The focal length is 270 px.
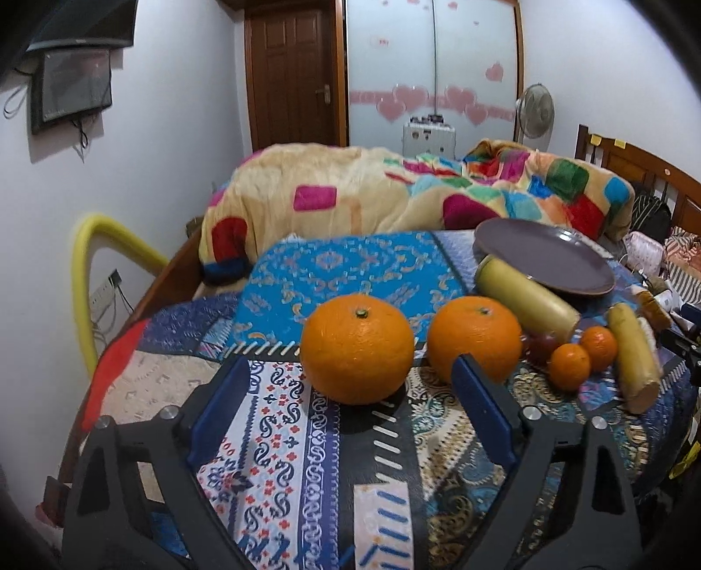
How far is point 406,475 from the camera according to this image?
0.11 metres

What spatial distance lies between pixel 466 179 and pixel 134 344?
2.818 feet

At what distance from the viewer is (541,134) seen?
4.433ft

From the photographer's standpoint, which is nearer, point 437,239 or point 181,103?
point 437,239

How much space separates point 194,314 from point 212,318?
3.2cm

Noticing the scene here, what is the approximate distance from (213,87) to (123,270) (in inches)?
64.35

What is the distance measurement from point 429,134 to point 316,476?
1.84 metres

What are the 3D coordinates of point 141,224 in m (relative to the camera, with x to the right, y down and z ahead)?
(-1.020, -0.282, 0.989)

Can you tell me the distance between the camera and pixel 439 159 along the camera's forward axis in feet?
3.27

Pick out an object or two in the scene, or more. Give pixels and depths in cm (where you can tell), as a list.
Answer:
- brown door [292,75]: 195.5 cm
- fan [535,109]: 120.2 cm
- rumpled patchwork blanket [394,192]: 55.9 cm
- wooden-framed bed [631,162]

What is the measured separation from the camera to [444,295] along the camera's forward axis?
9.12 inches

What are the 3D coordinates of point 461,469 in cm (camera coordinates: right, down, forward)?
(5.5, 9.4, 10.4)

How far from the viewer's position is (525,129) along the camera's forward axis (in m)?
1.32

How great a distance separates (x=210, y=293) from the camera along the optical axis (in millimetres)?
558

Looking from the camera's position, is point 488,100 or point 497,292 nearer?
point 497,292

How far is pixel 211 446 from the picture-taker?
0.07 meters

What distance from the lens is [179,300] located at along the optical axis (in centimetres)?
47.1

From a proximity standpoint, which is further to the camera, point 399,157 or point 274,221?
point 399,157
